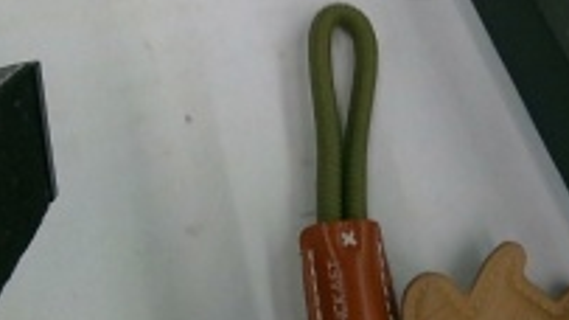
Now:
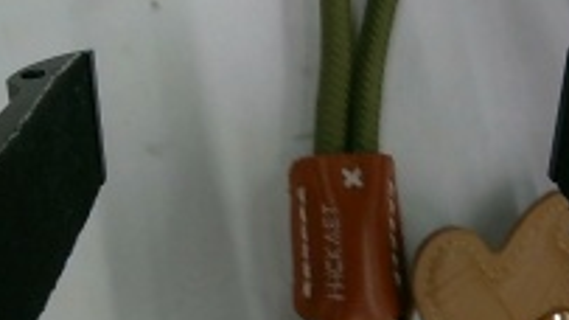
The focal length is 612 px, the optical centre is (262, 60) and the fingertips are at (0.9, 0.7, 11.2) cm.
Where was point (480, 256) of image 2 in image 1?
[454, 297]
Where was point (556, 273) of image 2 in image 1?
[517, 310]
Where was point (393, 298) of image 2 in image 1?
out of view
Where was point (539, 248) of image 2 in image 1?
[500, 289]
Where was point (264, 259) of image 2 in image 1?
[284, 316]
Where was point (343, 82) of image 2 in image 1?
[336, 167]
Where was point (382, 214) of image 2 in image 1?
[374, 268]
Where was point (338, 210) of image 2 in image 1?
[339, 264]
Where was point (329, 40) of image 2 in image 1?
[323, 136]
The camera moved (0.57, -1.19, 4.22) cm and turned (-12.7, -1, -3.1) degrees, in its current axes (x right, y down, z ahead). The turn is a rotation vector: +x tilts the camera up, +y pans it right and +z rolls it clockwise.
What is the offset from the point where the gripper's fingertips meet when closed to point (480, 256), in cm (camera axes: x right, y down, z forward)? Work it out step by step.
In image 1: (454, 297)
Lens distortion: small
Without the rotation = (454, 297) rotated by (12.7, 1, 3.1) degrees = (445, 162)
Parallax in y = 162 − 256 = -94 px
Pixels from centre = 162 − 60 = 102 px
Depth = (focal length × move down − pixels from centre × move ahead) / parallax = (612 × (-1.19) − 102 × 4.22) / (-94) = (-728.28 − 430.44) / (-94) = -1158.72 / (-94) = 12.3 cm
Right of the camera = (x − centre x) × depth / focal length = (480 − 262) × 12.3 / 612 = 4.4 cm
Down from the camera = (y − centre y) × depth / focal length = (256 − 60) × 12.3 / 612 = 3.9 cm
From the fingertips = (right, down, depth) − fingertips = (4.4, 3.9, 12.3) − (0.9, 0.7, 11.2) = (3.5, 3.2, 1.1) cm
Is that point where the fingertips would close? no
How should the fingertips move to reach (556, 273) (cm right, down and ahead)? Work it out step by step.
In image 1: (517, 310)
Lens distortion: small
Without the rotation = (517, 310) rotated by (12.7, 1, 3.1) degrees = (503, 176)
Parallax in y = 176 − 273 = -97 px
Pixels from centre = 176 − 60 = 116 px
Depth = (focal length × move down − pixels from centre × move ahead) / parallax = (612 × (-1.19) − 116 × 4.22) / (-97) = (-728.28 − 489.52) / (-97) = -1217.8 / (-97) = 12.6 cm
Right of the camera = (x − centre x) × depth / focal length = (556 − 262) × 12.6 / 612 = 6.1 cm
Down from the camera = (y − centre y) × depth / focal length = (273 − 60) × 12.6 / 612 = 4.4 cm
From the fingertips = (right, down, depth) − fingertips = (6.1, 4.4, 12.6) − (0.9, 0.7, 11.2) = (5.2, 3.7, 1.4) cm
Is that point where the fingertips would close? no
